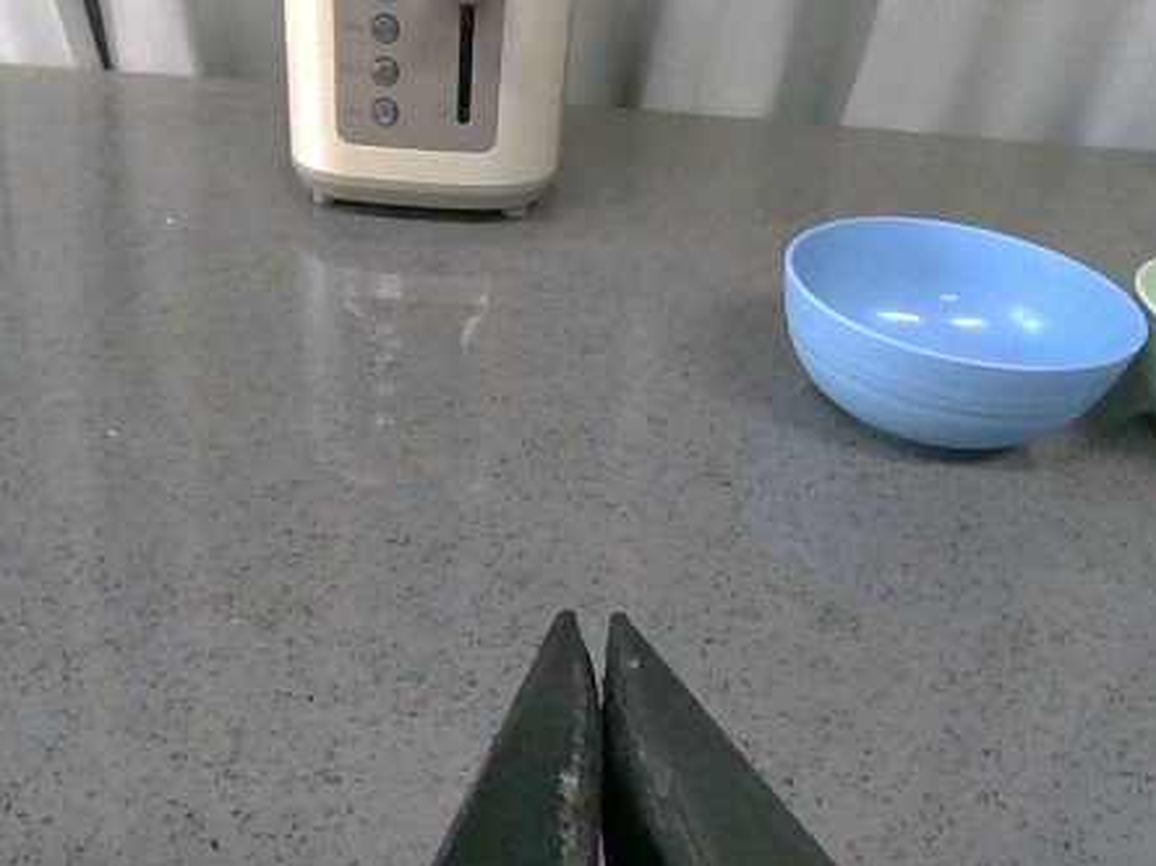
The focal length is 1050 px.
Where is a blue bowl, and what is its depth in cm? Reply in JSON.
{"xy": [998, 371], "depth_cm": 35.1}
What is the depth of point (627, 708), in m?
0.084
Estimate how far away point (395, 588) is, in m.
0.325
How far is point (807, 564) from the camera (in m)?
0.343
